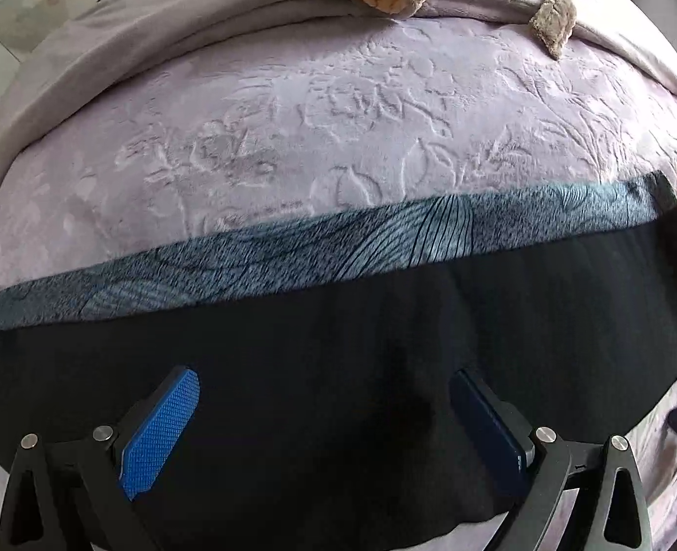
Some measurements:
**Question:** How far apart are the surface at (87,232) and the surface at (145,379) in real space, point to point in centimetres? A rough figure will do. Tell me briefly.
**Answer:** The distance is about 11 cm.

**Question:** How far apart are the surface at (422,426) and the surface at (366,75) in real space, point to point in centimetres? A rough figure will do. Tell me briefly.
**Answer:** The distance is about 19 cm.

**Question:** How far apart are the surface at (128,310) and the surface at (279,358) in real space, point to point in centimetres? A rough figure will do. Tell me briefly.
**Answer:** The distance is about 9 cm.

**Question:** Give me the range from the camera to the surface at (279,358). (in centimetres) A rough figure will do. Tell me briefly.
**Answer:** Its depth is about 12 cm.

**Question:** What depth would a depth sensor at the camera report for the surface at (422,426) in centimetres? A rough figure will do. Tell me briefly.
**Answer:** I'd estimate 11 cm.

